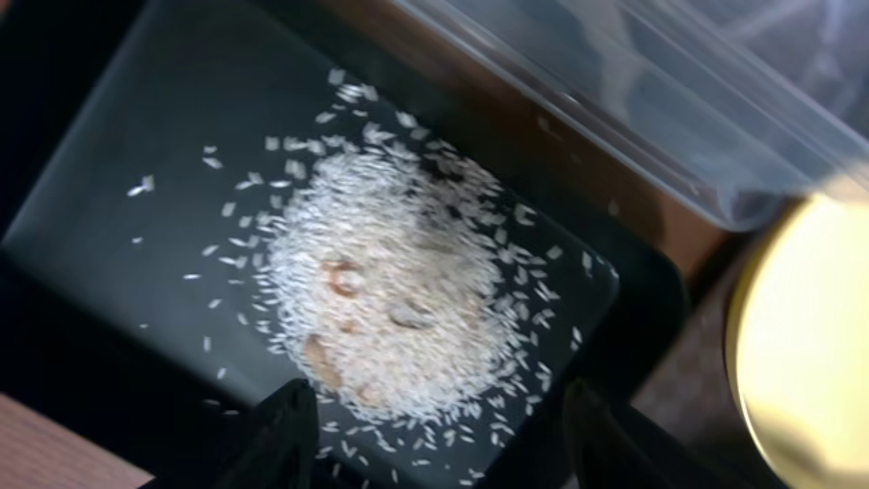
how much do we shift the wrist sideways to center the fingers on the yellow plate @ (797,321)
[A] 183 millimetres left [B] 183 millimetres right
B

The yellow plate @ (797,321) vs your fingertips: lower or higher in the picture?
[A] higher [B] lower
A

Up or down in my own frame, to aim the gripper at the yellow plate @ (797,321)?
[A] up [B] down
B

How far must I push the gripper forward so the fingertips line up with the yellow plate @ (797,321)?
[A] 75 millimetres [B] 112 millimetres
B

